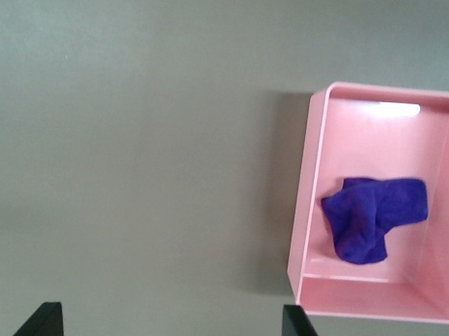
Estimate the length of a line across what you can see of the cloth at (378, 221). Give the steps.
Physical span: about 14.5 cm
Opposite edges: (327, 221), (421, 221)
Span in pixels = 421 - 327 = 94 px
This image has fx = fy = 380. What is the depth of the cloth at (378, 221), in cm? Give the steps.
Distance from the camera = focal length * physical span / span in pixels = 380 * 14.5 / 94 = 58.6 cm
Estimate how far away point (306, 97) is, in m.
0.567
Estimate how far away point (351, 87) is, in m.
0.472
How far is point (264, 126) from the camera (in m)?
0.575
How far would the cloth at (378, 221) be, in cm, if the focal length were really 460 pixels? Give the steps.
Distance from the camera = focal length * physical span / span in pixels = 460 * 14.5 / 94 = 71.0 cm
